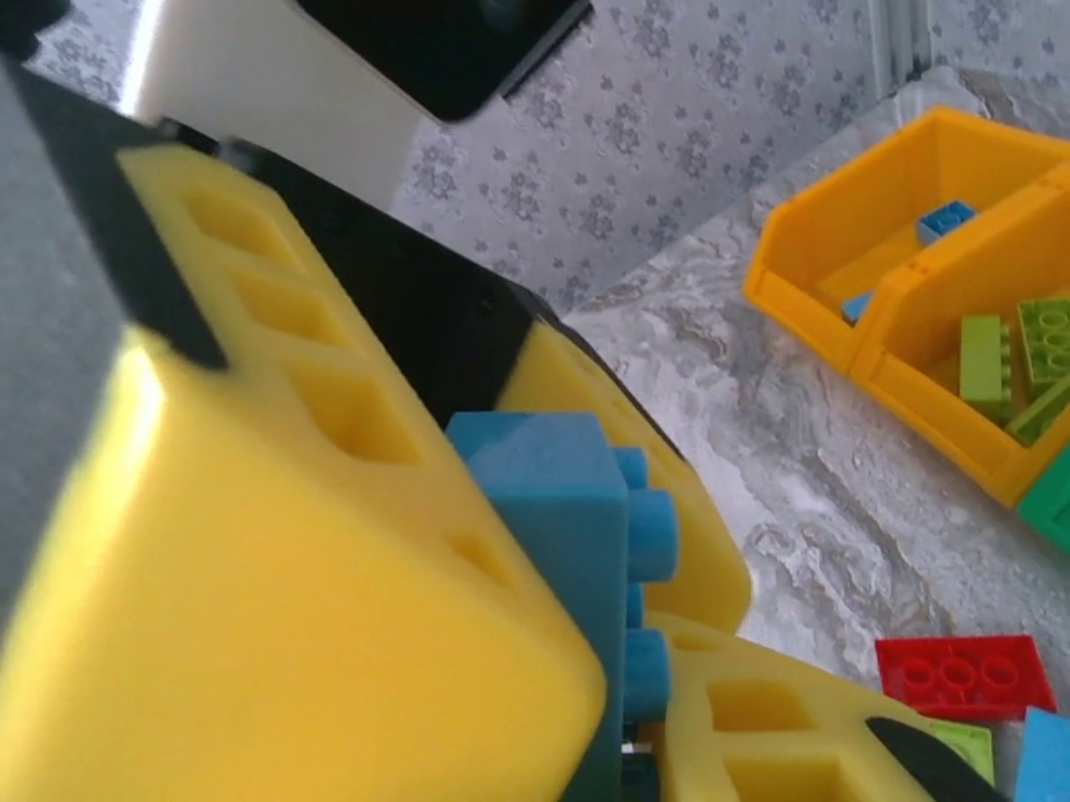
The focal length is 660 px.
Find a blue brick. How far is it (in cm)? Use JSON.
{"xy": [957, 209], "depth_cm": 46.5}
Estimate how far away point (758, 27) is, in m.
0.610
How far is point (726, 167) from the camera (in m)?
0.683
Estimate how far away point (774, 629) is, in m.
0.360
